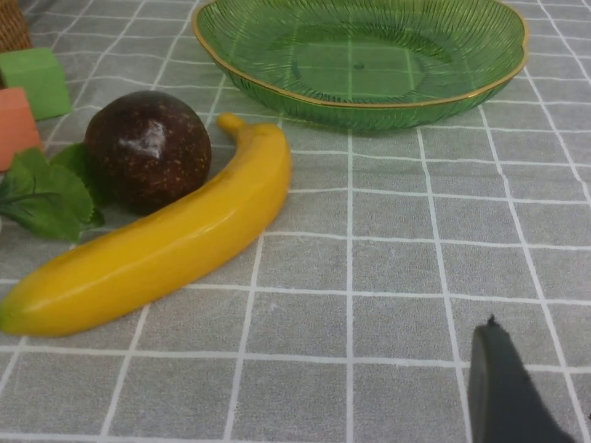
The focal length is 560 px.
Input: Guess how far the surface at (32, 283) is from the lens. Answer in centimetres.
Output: approx. 25.3 centimetres
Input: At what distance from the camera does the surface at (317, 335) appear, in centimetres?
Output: approx. 26.0 centimetres
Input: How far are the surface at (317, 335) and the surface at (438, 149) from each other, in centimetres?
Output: approx. 17.3 centimetres
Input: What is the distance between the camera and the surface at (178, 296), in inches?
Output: approx. 11.0 inches
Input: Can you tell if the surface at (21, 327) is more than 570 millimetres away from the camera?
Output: no
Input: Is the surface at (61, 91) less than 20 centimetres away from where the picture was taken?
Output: no
